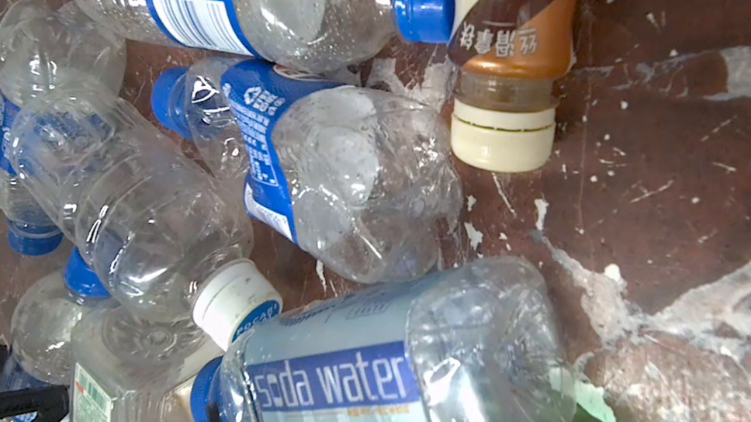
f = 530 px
how long is the thing, the white cap at <498, 140>
In cm, please. Round it. -> 3 centimetres.
Depth of the white cap at <498, 140> from the viewer, in cm? Round it. -> 15 centimetres.
Would a 4 centimetres slot accommodate the white cap at <498, 140> widthwise? Return a boolean. -> True
